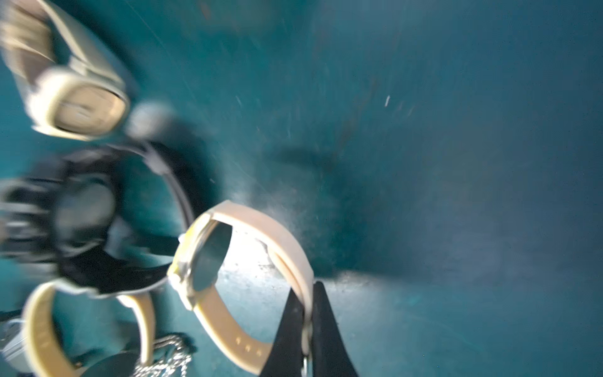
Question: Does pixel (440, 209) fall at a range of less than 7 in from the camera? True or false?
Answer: True.

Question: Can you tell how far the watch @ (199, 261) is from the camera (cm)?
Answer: Somewhere near 8.5 cm.

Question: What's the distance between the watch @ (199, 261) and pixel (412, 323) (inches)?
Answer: They're about 5.0 in apart.

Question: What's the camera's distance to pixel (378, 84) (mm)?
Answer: Roughly 118 mm from the viewpoint.

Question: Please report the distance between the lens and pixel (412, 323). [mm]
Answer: 128 mm.

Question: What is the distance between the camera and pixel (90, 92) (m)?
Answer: Somewhere near 0.108 m.

